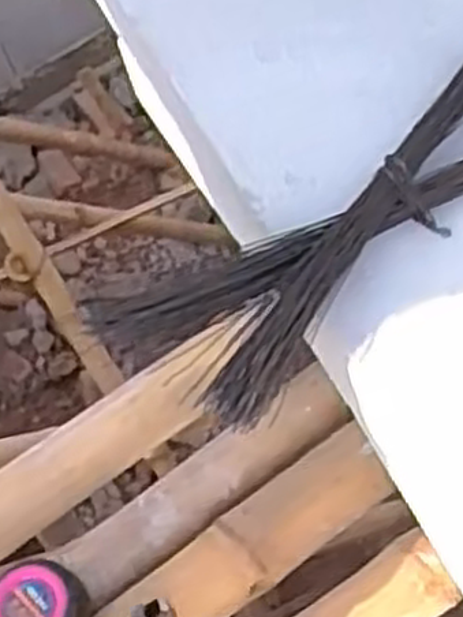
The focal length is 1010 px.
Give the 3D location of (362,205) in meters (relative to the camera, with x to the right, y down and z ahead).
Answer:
(0.070, -0.055, 0.544)

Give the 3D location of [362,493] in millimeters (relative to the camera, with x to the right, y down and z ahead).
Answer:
(99, 139, 747)

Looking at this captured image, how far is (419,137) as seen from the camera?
22.09 inches

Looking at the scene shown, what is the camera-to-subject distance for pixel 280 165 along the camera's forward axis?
59.1 centimetres

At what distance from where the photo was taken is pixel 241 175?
1.973 ft

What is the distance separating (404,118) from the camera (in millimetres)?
572

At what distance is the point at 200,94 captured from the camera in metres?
0.636

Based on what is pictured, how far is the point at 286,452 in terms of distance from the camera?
0.781 meters

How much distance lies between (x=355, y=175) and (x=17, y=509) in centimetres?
38.5

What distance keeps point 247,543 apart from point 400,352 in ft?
0.854

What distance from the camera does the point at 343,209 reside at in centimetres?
54.7

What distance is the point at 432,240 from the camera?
21.72 inches

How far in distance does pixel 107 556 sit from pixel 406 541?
22.7 cm

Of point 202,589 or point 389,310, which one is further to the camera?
point 202,589

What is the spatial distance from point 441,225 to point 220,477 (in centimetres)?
30.8

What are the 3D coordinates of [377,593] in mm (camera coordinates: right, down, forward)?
(104, 203, 701)

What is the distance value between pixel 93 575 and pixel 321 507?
7.13 inches

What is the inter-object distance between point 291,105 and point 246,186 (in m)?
0.060

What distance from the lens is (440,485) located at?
21.42 inches
